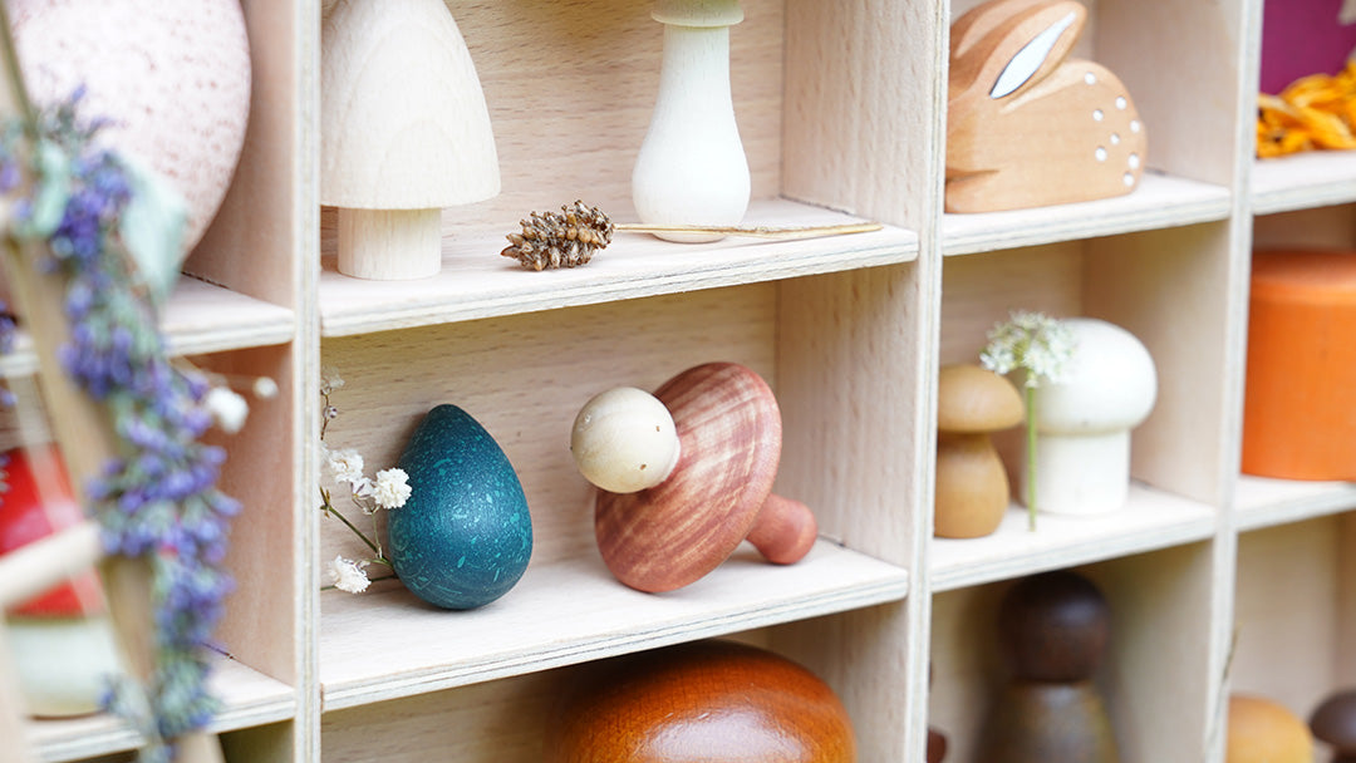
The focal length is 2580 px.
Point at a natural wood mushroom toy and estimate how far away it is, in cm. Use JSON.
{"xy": [688, 477], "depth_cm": 56.9}
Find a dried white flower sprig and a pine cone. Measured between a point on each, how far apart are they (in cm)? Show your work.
Dried white flower sprig: at (358, 493), depth ~ 56.1 cm
Pine cone: at (560, 237), depth ~ 54.3 cm
Difference across the image ~ 7.1 cm
Depth difference = 56.1 - 54.3 = 1.8 cm
Total distance = sqrt(difference across the image**2 + depth difference**2) = sqrt(7.1**2 + 1.8**2) = 7.3 cm
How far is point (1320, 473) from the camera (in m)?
0.676
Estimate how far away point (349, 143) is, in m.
0.526
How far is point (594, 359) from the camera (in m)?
0.613
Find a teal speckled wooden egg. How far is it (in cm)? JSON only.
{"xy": [460, 513], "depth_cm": 55.4}
